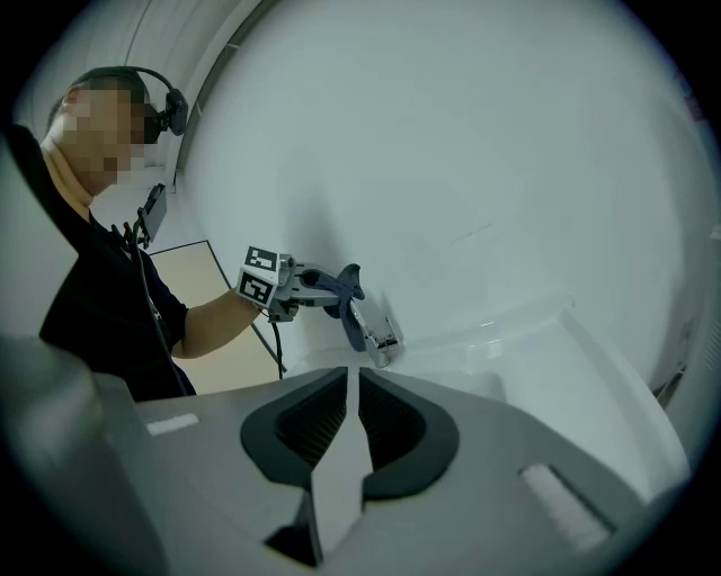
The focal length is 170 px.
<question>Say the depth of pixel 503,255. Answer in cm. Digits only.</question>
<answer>31.0</answer>
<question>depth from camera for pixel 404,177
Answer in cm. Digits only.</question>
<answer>35.8</answer>
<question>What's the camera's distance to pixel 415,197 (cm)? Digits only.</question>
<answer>36.4</answer>
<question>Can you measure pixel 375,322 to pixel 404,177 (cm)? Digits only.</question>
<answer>42.1</answer>
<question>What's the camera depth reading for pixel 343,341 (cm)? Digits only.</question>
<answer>64.3</answer>
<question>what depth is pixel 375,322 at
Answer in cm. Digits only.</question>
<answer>53.5</answer>
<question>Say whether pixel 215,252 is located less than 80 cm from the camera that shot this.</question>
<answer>no</answer>
